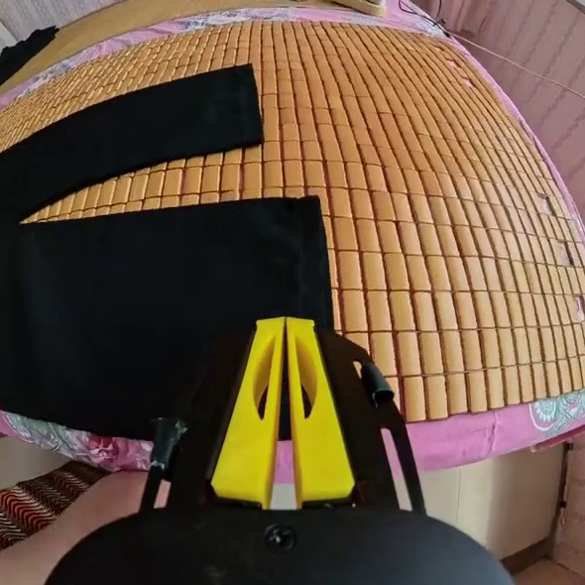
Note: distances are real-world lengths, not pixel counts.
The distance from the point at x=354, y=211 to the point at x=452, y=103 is 11 inches.
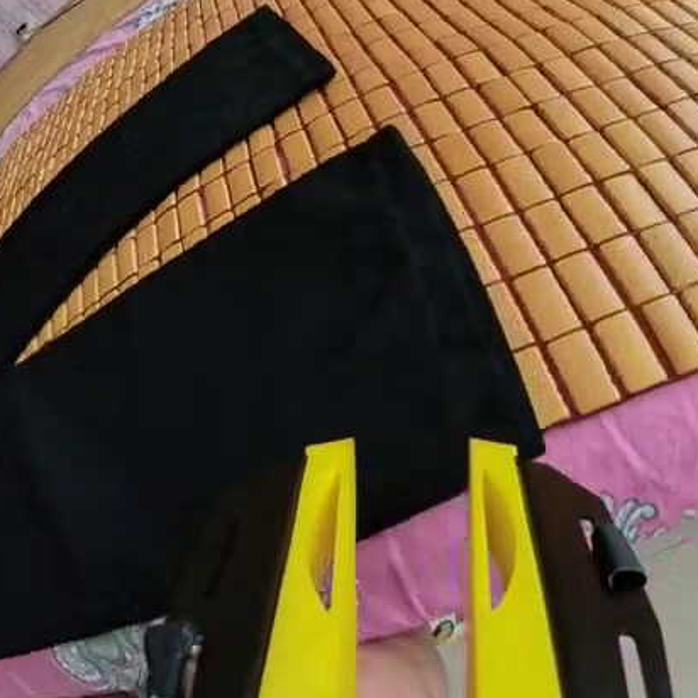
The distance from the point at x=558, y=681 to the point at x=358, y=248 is 8 inches.
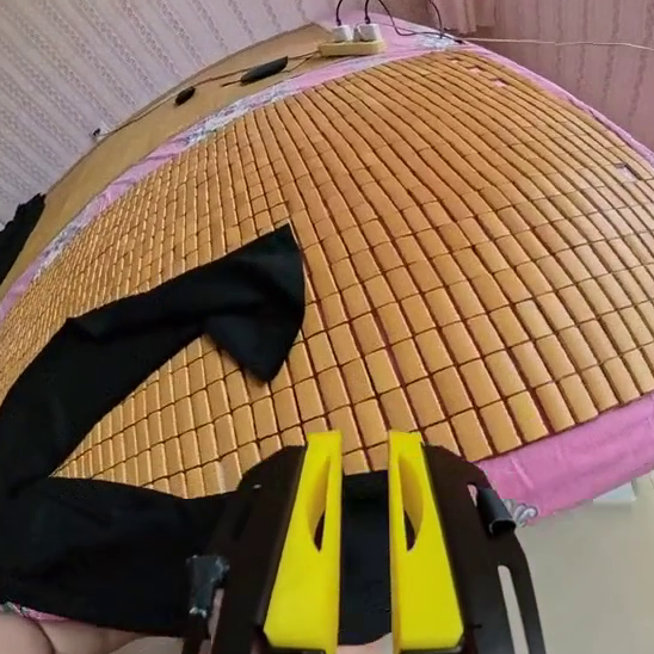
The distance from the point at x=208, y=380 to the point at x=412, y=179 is 11 inches.
